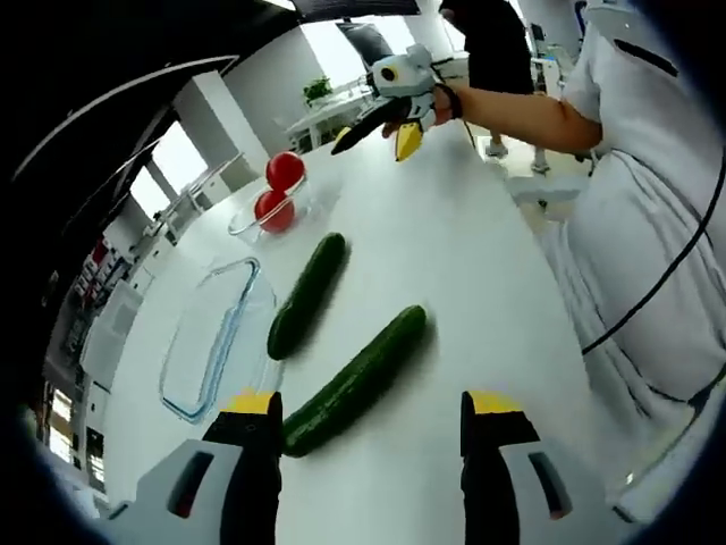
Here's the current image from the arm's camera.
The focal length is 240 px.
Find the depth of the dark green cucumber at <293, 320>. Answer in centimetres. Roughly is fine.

It's 22 cm away.

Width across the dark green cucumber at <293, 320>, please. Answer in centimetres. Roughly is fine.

Close to 3 cm.

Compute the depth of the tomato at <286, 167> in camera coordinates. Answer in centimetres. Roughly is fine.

That's 34 cm.

